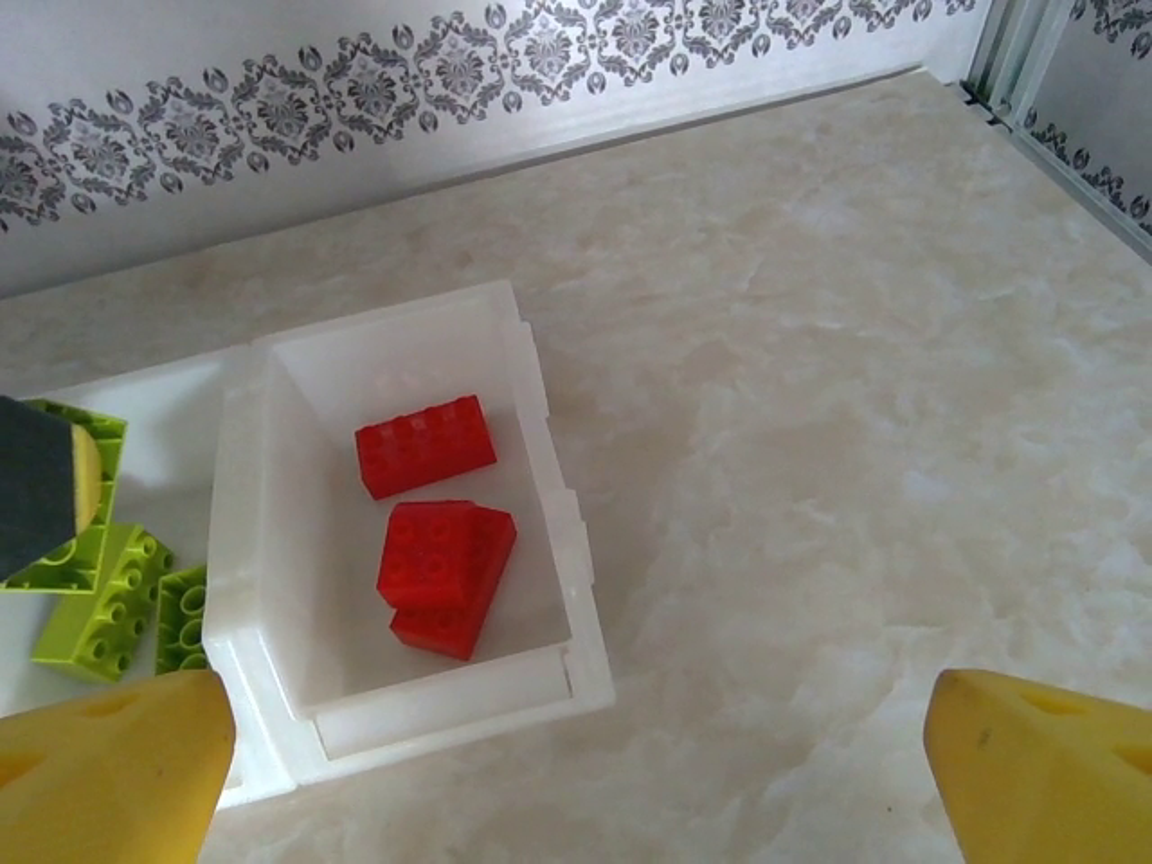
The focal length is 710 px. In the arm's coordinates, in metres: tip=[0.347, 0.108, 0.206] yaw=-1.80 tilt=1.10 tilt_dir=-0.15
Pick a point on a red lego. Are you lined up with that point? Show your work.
Red lego: at (429, 445)
Going straight down, the gripper lands: below the picture
Gap right in the picture ~ -0.096 m
Gap up in the picture ~ 0.177 m
Picture right, in the arm's axes = (cos(yaw), sin(yaw)) = (cos(-1.80), sin(-1.80)) = (-0.227, -0.974)
Picture up, in the arm's axes = (-sin(yaw), cos(yaw)) = (0.974, -0.227)
Move = gap right * picture right + gap up * picture up = -0.096 * (-0.227, -0.974) + 0.177 * (0.974, -0.227) = (0.194, 0.053) m
Goal = tip + move = (0.347, 0.108) + (0.194, 0.053) = (0.541, 0.161) m
Length of the move = sqrt(0.194**2 + 0.053**2) = 0.201 m
Lined up (within 0.02 m)? 0.201 >= 0.02, so no
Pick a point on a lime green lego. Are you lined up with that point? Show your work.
Lime green lego: at (94, 630)
Going straight down, the gripper lands: below the picture
Gap right in the picture ~ -0.227 m
Gap up in the picture ~ 0.086 m
Picture right, in the arm's axes = (cos(yaw), sin(yaw)) = (cos(-1.80), sin(-1.80)) = (-0.227, -0.974)
Picture up, in the arm's axes = (-sin(yaw), cos(yaw)) = (0.974, -0.227)
Move = gap right * picture right + gap up * picture up = -0.227 * (-0.227, -0.974) + 0.086 * (0.974, -0.227) = (0.135, 0.202) m
Goal = tip + move = (0.347, 0.108) + (0.135, 0.202) = (0.482, 0.310) m
Length of the move = sqrt(0.135**2 + 0.202**2) = 0.243 m
Lined up (within 0.02 m)? 0.243 >= 0.02, so no
